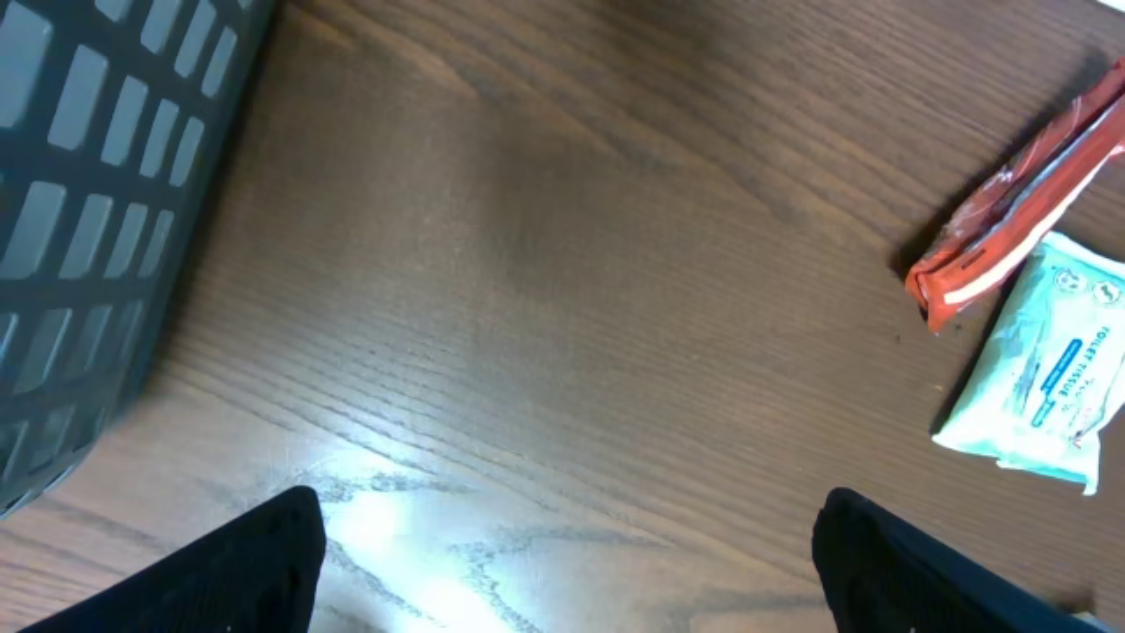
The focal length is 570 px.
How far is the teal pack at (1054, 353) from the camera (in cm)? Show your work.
Actual span ≈ 12.6 cm
Edges: (1014, 467), (1090, 251)
Span in the image = √((1090 − 1014)² + (467 − 251)²) = 229 px
Distance from the camera = focal length × actual span / span in the image = 570 × 12.6 / 229 = 31.4 cm
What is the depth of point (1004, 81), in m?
0.314
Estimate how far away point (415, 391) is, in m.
0.282
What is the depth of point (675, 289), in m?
0.296
